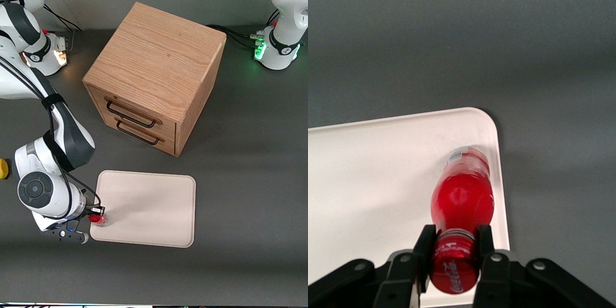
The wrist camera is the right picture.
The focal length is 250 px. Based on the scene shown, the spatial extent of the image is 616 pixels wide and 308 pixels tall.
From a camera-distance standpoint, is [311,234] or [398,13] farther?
[311,234]

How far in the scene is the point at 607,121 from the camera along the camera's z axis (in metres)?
0.297

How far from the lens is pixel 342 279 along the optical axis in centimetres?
9.6

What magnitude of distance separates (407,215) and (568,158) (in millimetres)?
222

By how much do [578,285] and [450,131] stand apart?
0.239m

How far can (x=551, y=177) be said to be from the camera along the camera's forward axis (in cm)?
31.3

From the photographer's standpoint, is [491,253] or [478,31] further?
[478,31]

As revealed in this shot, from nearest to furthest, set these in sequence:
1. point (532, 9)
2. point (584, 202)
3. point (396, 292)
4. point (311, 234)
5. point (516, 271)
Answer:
point (396, 292) < point (516, 271) < point (532, 9) < point (584, 202) < point (311, 234)

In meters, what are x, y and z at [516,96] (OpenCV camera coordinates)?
(0.067, -0.070, 0.298)

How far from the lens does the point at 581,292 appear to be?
3.28 inches

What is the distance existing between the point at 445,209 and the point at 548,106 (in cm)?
19.8

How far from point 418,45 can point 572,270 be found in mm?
358

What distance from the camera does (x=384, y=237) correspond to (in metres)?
0.336

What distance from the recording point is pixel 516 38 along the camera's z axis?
287 millimetres

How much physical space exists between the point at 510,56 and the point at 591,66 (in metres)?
0.097

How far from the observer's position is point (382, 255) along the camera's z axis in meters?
0.341

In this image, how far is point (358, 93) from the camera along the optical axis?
0.307 m

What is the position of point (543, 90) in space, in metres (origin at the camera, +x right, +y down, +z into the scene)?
(0.099, -0.077, 0.295)

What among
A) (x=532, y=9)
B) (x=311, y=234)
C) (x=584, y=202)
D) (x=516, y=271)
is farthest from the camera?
(x=311, y=234)

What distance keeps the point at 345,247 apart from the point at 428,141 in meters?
0.189

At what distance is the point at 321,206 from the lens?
0.334 m

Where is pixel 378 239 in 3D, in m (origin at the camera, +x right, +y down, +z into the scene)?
(-0.113, 0.115, 0.337)

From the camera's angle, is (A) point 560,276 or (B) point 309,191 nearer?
(A) point 560,276
